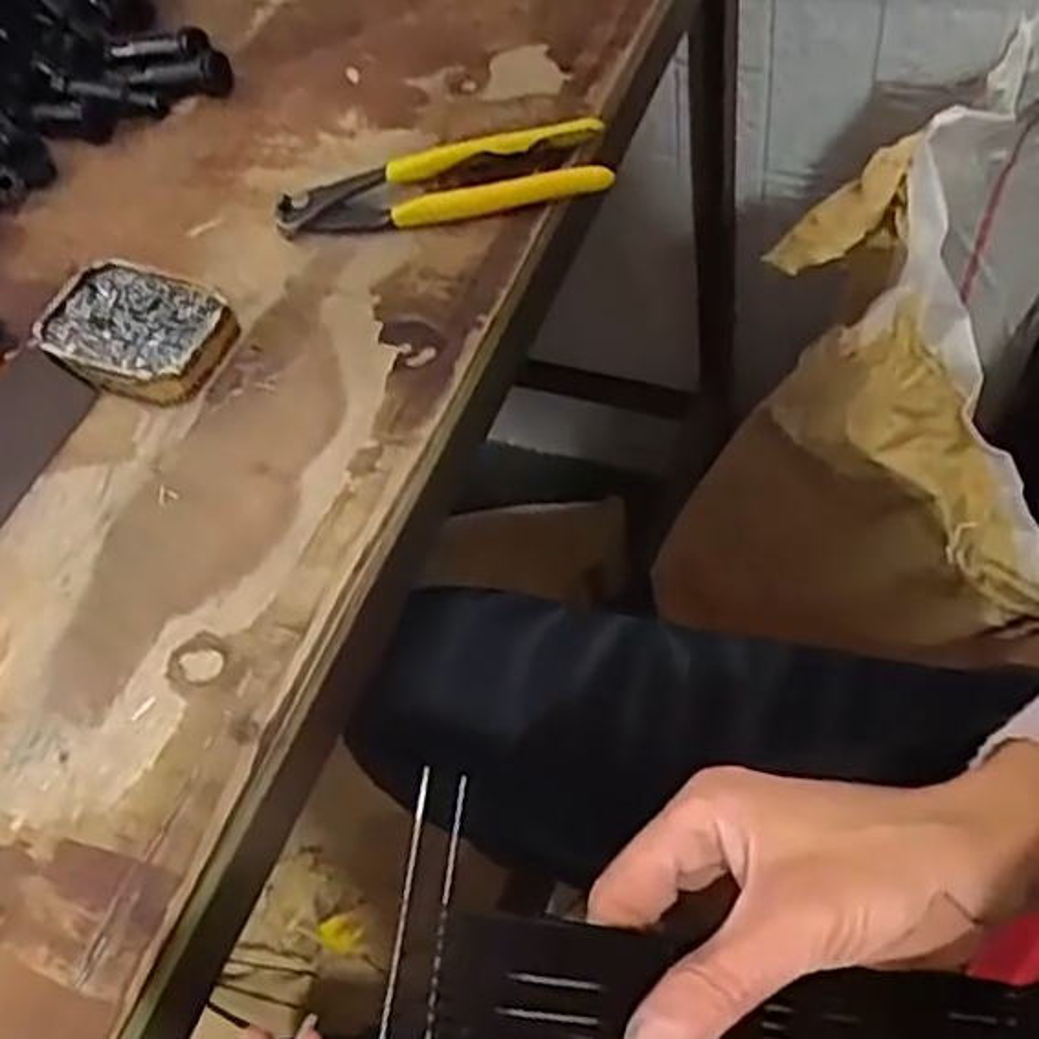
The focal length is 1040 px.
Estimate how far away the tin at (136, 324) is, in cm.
48.6
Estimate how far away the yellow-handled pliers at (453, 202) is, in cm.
51.1
